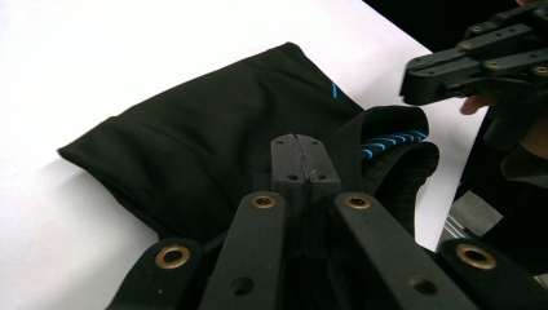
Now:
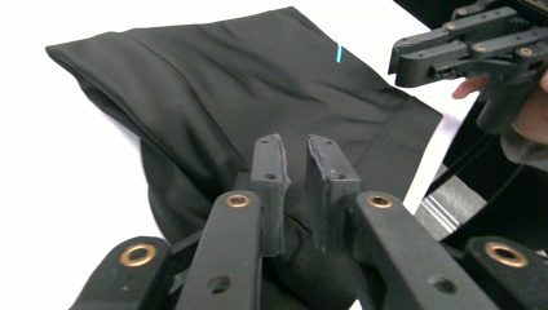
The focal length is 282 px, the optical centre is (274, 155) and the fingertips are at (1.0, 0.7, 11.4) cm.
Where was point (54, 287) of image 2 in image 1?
out of view
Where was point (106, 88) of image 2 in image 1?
[113, 179]
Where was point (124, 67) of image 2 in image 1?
[128, 153]
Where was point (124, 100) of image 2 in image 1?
[131, 188]
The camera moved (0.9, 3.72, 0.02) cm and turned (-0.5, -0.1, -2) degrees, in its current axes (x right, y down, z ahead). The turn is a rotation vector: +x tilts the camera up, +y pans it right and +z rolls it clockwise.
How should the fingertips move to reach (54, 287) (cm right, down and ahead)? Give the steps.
Same point in image 1: out of view, so can't triangulate
Depth ≈ 10.2 cm
Right of the camera = (x - centre x) * depth / focal length = (54 - 274) * 10.2 / 282 = -8.0 cm
Down from the camera = (y - centre y) * depth / focal length = (287 - 155) * 10.2 / 282 = 4.8 cm
From the fingertips = (right, down, depth) - fingertips = (-8.0, 4.8, 10.2) - (1.0, 0.7, 11.4) = (-9.0, 4.1, -1.2) cm
Would closing now pinch that exact spot? no
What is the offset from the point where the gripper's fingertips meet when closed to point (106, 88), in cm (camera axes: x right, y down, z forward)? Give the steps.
Same point in image 1: (113, 179)
Lens distortion: small
Corrected for the turn = (113, 179) rotated by (0.5, 0.1, 2) degrees = (113, 171)
Disparity in y = 171 - 88 = 83 px
Pixels from centre = 171 - 155 = 16 px
Depth = (focal length * move down - pixels from centre * move ahead) / disparity = (282 * 3.72 - 16 * 0.02) / 83 = (1049.04 - 0.32) / 83 = 1048.72 / 83 = 12.6 cm
Right of the camera = (x - centre x) * depth / focal length = (106 - 274) * 12.6 / 282 = -7.5 cm
Down from the camera = (y - centre y) * depth / focal length = (88 - 155) * 12.6 / 282 = -3.0 cm
From the fingertips = (right, down, depth) - fingertips = (-7.5, -3.0, 12.6) - (1.0, 0.7, 11.4) = (-8.5, -3.7, 1.2) cm
Would closing now pinch that exact spot? no
